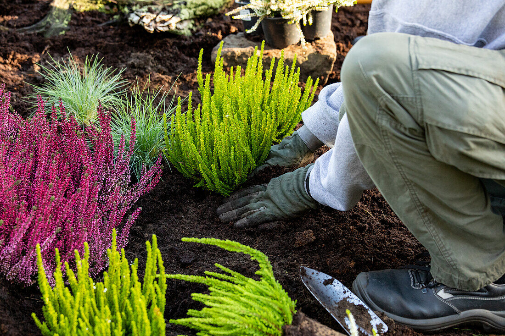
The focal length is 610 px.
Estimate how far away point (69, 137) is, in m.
1.183
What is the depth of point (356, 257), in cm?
112.7
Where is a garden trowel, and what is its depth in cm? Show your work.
Location: (341, 303)
Opposite edges: (300, 269), (380, 333)
Apparent size = √((380 − 300)² + (333 − 269)²) = 102 px
Physical size ≈ 17.3 cm
Depth = focal length × physical size / apparent size = 610 × 17.3 / 102 = 103.5 cm
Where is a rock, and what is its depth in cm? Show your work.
Location: (305, 58)
Opposite edges: (213, 49), (334, 60)
Apparent size = √((334 − 213)² + (60 − 49)²) = 121 px
Physical size ≈ 36.5 cm
Depth = focal length × physical size / apparent size = 610 × 36.5 / 121 = 184.0 cm
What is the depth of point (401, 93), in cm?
88.5
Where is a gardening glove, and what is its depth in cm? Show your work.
Location: (269, 201)
Opposite edges: (219, 218), (308, 189)
Apparent size = √((308 − 219)² + (218 − 189)²) = 94 px
Physical size ≈ 18.7 cm
Depth = focal length × physical size / apparent size = 610 × 18.7 / 94 = 121.4 cm
